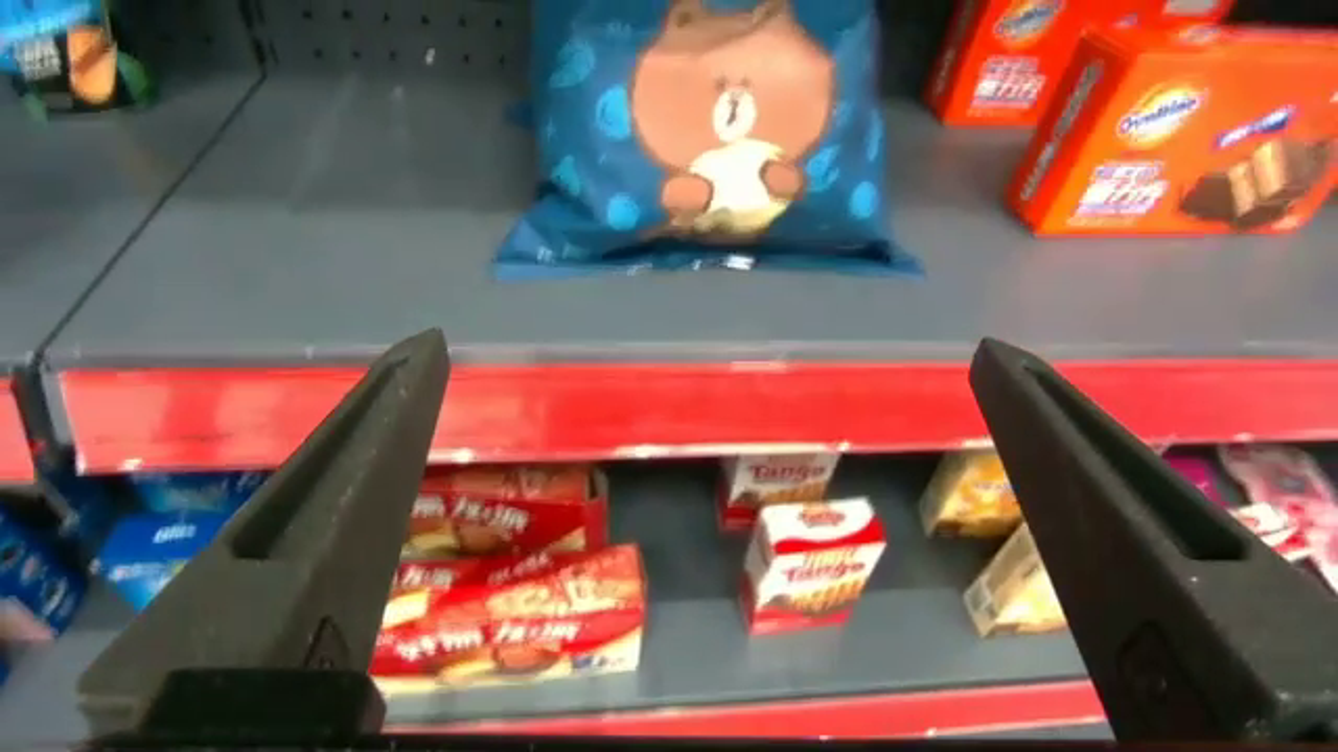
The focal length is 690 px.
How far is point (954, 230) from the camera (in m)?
0.401
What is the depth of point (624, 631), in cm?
58.1
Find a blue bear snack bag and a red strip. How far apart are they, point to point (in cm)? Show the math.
Blue bear snack bag: pixel (707, 107), depth: about 30.6 cm
Red strip: pixel (159, 418), depth: about 27.2 cm
Offset across the image: about 26.1 cm
Depth offset = 30.6 - 27.2 = 3.4 cm
Straight-line distance = sqrt(offset across the image^2 + depth offset^2) = sqrt(26.1^2 + 3.4^2) = 26.3 cm
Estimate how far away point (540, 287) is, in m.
0.327
